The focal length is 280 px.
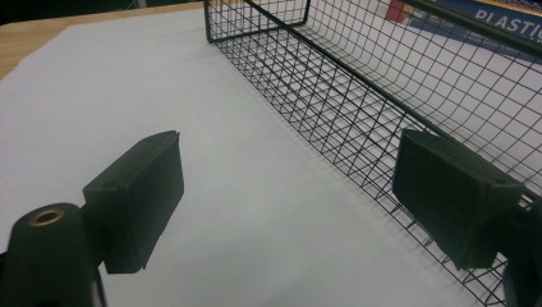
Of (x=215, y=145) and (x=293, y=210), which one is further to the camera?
(x=215, y=145)

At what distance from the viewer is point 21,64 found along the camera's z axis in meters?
0.268

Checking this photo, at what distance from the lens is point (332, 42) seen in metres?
0.365

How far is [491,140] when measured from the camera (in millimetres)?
259

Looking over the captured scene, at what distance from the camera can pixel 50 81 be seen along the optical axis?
255 millimetres

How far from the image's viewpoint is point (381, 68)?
33.3 cm

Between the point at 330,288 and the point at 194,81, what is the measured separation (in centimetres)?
22.1

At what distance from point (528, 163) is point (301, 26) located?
0.305 metres

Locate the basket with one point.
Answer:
[384,82]

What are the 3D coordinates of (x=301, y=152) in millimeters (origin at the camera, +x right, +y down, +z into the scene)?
(24, -1, 222)

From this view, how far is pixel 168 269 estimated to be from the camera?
0.151 metres

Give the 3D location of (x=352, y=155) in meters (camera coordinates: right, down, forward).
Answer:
(0.064, 0.001, 0.221)

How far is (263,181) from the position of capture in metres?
0.199

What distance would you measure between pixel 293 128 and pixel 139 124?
127 mm

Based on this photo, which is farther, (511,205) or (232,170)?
(232,170)

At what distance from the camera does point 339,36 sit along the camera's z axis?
382 millimetres

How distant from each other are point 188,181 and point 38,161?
105mm
